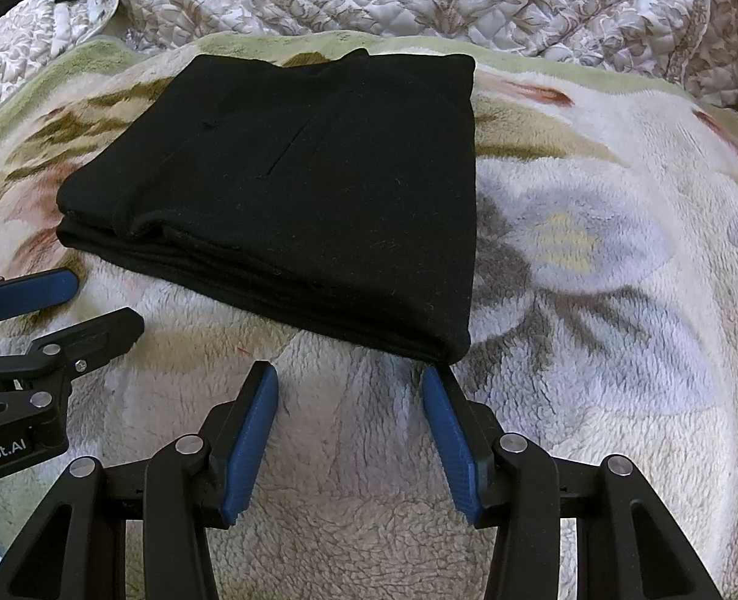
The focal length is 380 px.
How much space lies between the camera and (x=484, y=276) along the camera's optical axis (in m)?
0.15

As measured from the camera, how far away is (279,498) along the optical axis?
0.324 ft

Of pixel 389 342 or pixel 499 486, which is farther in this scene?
pixel 389 342

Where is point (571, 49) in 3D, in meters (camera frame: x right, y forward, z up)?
(0.222, 0.291, 0.260)

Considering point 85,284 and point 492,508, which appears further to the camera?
point 85,284

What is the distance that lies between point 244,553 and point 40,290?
15.5cm

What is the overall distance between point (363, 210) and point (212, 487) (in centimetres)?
10.1

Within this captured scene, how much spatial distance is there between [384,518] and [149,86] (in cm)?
38.1

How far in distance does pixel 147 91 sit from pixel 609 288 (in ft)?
1.27

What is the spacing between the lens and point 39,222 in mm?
205

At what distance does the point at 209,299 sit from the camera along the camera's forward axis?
0.14 metres

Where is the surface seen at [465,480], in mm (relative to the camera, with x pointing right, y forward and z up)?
(21, 73, -39)

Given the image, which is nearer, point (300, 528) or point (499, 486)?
point (499, 486)

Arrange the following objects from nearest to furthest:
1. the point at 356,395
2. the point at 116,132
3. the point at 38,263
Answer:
the point at 356,395
the point at 38,263
the point at 116,132

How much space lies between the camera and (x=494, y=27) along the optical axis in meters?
0.30

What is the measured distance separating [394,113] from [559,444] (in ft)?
0.53

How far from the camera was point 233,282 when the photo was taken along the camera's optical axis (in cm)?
13.3

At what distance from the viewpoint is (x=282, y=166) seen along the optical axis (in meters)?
0.15

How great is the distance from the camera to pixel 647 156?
7.62 inches

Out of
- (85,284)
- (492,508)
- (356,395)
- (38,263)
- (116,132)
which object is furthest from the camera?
(116,132)

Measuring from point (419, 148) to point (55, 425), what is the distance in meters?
0.17

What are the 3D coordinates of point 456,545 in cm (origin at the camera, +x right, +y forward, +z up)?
(2.6, 8.9, -7.1)

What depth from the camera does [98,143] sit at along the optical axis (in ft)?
0.79
